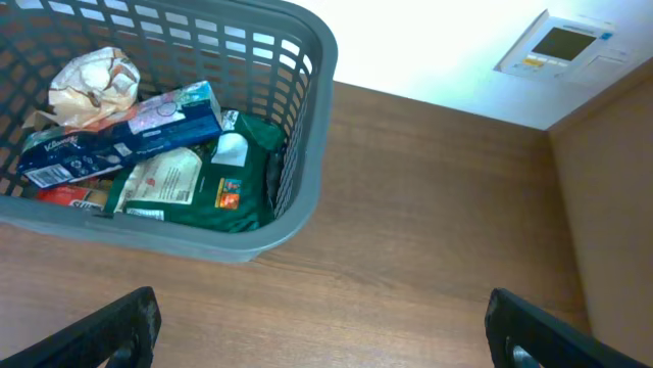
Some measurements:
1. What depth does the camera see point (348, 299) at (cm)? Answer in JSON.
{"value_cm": 53.4}
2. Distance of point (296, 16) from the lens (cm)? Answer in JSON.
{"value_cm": 39.2}
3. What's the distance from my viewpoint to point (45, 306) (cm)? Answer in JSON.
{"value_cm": 45.6}
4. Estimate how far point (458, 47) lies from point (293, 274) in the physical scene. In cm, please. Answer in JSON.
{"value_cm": 50.6}
